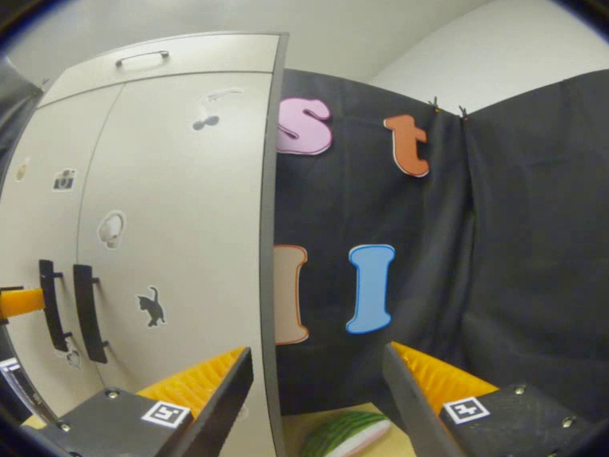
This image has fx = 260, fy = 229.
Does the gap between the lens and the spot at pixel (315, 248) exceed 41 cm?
Yes.
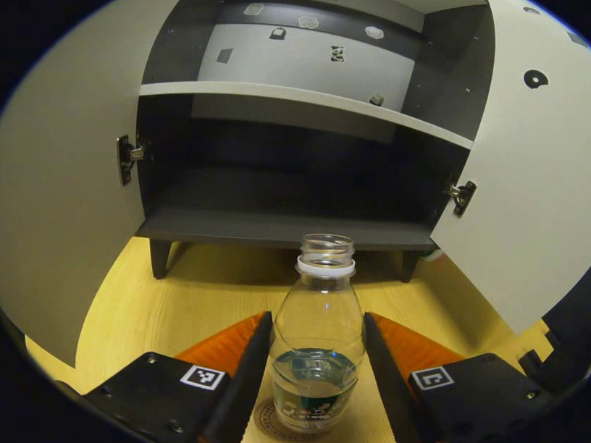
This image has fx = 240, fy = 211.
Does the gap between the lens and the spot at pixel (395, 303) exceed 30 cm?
Yes.
